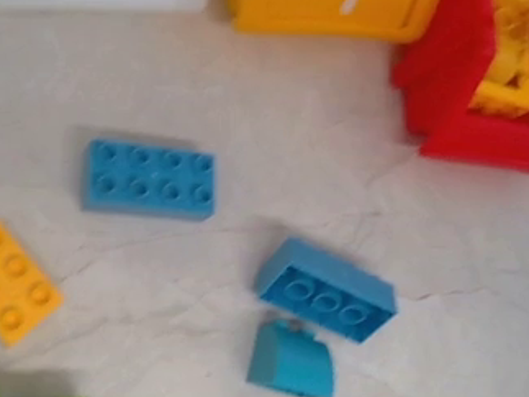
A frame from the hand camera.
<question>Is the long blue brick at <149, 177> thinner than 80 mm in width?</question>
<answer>yep</answer>
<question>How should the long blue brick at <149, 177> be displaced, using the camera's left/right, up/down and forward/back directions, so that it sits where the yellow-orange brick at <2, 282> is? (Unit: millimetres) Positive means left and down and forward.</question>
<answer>[63, 47, -32]</answer>
